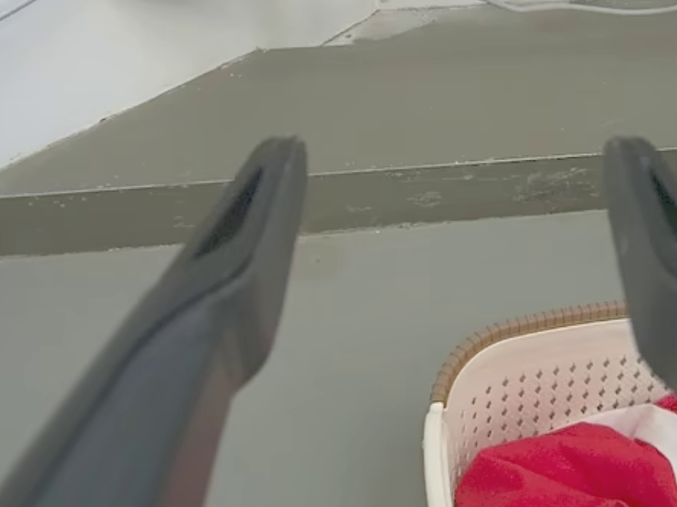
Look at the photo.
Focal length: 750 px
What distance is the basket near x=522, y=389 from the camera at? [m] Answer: Approx. 0.515 metres
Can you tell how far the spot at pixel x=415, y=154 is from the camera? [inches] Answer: Approx. 28.2 inches
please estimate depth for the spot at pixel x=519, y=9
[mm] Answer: Approx. 895 millimetres
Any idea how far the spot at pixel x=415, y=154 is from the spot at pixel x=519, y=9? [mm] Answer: Approx. 317 millimetres
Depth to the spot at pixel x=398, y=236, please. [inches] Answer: Approx. 29.3 inches
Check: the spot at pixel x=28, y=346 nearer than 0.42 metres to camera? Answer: No
